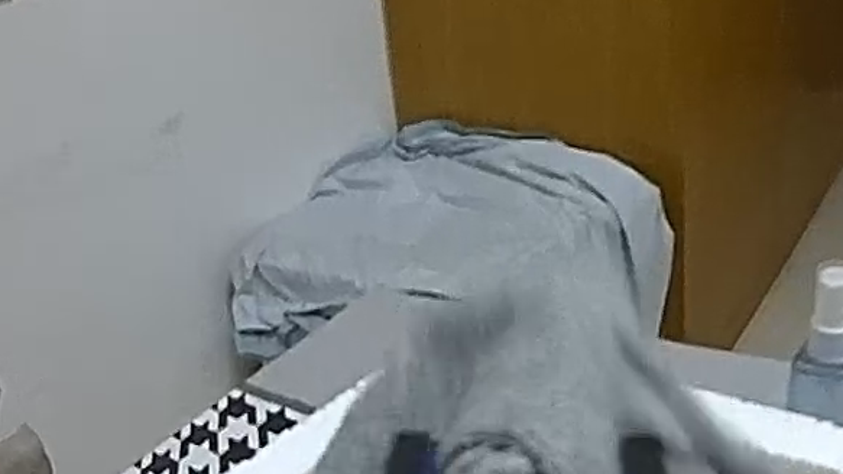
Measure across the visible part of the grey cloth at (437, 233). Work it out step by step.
Actual size: about 68.4 cm
Edges: (244, 249), (663, 216)
Size in the image = sqrt((663 - 244)^2 + (249 - 216)^2) = 420 px
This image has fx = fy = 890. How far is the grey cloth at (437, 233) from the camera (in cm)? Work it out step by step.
Depth = focal length * actual size / size in the image = 890 * 68.4 / 420 = 144.9 cm
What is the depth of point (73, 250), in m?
1.123
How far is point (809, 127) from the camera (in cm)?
233.4
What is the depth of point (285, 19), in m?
1.427
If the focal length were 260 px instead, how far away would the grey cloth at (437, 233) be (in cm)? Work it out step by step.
Depth = focal length * actual size / size in the image = 260 * 68.4 / 420 = 42.3 cm
